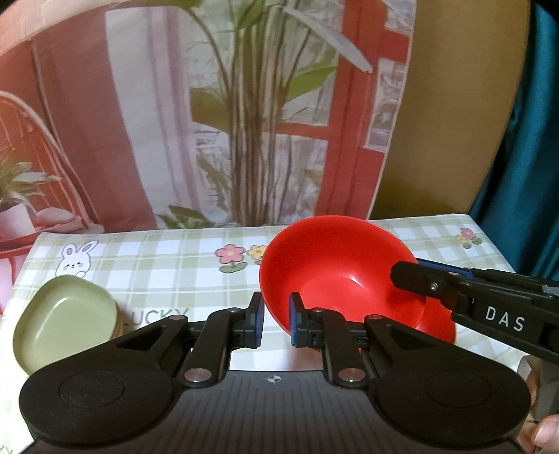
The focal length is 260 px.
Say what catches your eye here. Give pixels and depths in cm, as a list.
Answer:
- checked tablecloth (168, 265): 35.2 cm
- printed backdrop (217, 115): 31.9 cm

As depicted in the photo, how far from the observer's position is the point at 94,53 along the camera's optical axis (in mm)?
199

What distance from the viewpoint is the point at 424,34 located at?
0.293 meters

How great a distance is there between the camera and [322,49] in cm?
26.9

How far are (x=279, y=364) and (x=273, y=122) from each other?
1.011ft

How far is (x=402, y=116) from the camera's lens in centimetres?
42.1

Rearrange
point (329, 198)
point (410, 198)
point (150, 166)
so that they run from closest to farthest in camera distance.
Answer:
point (150, 166) < point (329, 198) < point (410, 198)

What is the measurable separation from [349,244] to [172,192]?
31.3 cm

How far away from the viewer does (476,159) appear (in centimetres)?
43.3

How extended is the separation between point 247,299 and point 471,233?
0.488 metres

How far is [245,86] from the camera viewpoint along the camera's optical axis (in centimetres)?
29.3

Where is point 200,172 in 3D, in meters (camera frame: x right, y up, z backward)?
(-0.114, 0.097, -0.382)

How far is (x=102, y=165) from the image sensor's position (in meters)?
0.328

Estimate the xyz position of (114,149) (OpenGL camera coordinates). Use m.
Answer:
(-0.234, 0.126, -0.315)

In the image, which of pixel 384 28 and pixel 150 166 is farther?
pixel 150 166

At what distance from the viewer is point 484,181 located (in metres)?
0.470

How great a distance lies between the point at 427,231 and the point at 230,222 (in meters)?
0.380

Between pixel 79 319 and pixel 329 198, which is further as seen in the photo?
pixel 329 198
